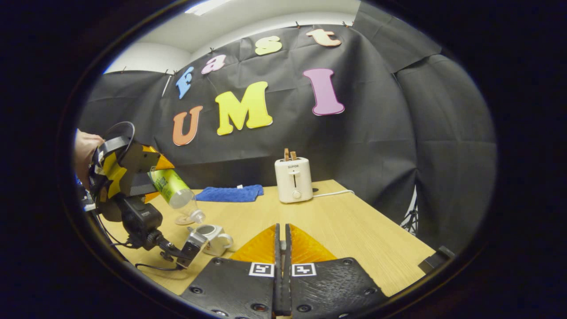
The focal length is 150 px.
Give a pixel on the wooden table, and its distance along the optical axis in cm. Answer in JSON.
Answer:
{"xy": [354, 230], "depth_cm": 26.9}

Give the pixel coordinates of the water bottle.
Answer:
[175,192]

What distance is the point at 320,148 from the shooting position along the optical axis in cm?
71.5

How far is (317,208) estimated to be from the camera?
438 millimetres

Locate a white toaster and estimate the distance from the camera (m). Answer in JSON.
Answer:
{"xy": [293, 179], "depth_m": 0.502}

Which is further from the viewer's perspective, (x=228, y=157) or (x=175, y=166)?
(x=175, y=166)

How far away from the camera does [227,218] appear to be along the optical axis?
1.402ft

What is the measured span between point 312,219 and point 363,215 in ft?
0.456

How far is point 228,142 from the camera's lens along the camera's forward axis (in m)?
0.803

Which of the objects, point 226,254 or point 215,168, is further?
point 215,168

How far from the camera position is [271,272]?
0.065 m

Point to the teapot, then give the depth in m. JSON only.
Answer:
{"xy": [212, 237], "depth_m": 0.216}

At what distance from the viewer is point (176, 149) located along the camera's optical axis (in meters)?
0.907

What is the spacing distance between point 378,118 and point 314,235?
27.54 inches

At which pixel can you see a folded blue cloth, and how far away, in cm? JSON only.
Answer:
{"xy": [230, 193], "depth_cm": 67.6}

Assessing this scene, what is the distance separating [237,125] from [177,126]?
604 mm

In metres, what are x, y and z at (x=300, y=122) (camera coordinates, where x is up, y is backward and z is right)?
(0.295, -0.689, 0.094)

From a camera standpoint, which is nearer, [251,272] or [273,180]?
[251,272]

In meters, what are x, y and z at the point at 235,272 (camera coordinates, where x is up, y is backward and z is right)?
(-0.065, -0.063, -0.027)

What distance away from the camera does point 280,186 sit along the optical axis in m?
0.527

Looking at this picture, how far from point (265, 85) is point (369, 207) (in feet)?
2.777

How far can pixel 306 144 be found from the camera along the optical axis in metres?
0.719
